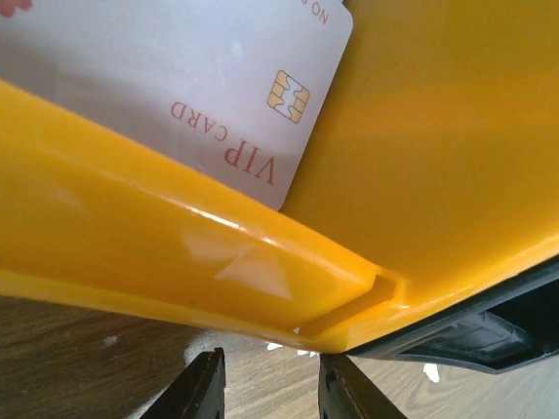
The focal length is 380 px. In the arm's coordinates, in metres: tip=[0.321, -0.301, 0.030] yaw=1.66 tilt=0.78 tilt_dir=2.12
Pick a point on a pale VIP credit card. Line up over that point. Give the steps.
Pale VIP credit card: at (217, 83)
Where the gripper would land: (229, 352)
Gap right in the picture ≈ -0.012 m
Gap up in the picture ≈ 0.067 m
Picture right, in the arm's axes = (cos(yaw), sin(yaw)) = (cos(1.66), sin(1.66)) = (-0.089, 0.996)
Picture up, in the arm's axes = (-sin(yaw), cos(yaw)) = (-0.996, -0.089)
Move = gap right * picture right + gap up * picture up = -0.012 * (-0.089, 0.996) + 0.067 * (-0.996, -0.089) = (-0.066, -0.018) m
Target = tip + move = (0.321, -0.301) + (-0.066, -0.018) = (0.255, -0.319) m
Length of the move = sqrt((-0.066)^2 + (-0.018)^2) = 0.068 m
Lined up to begin with (within 0.02 m)? 0.068 >= 0.02, so no
